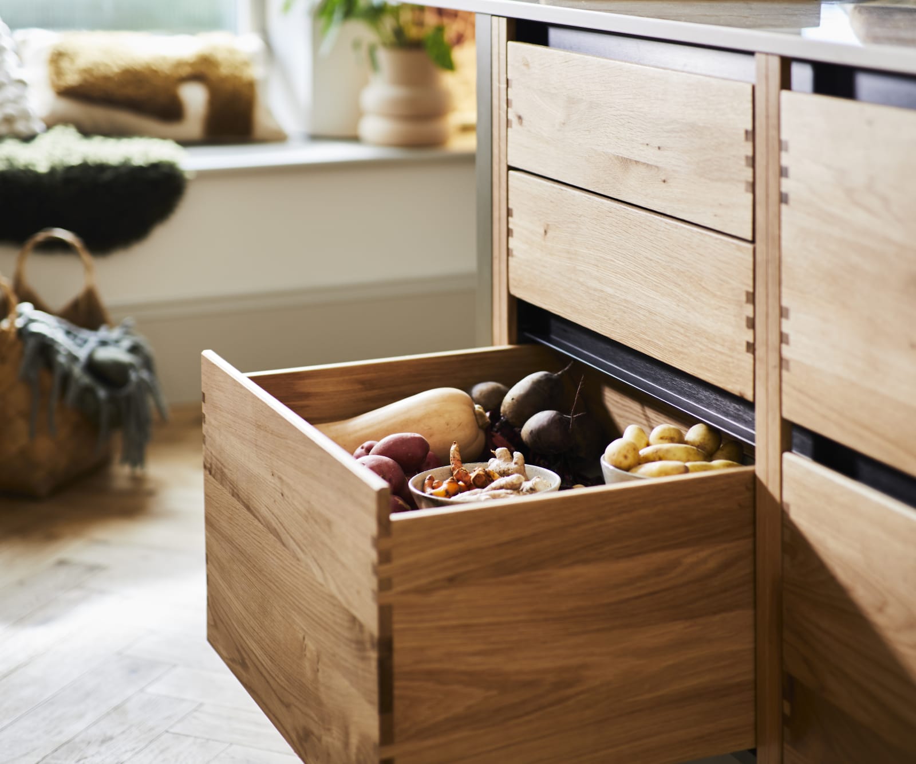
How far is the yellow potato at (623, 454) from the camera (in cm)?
255.8
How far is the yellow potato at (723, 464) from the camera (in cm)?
249.3
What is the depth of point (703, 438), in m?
2.591
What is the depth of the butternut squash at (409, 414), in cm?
273.2
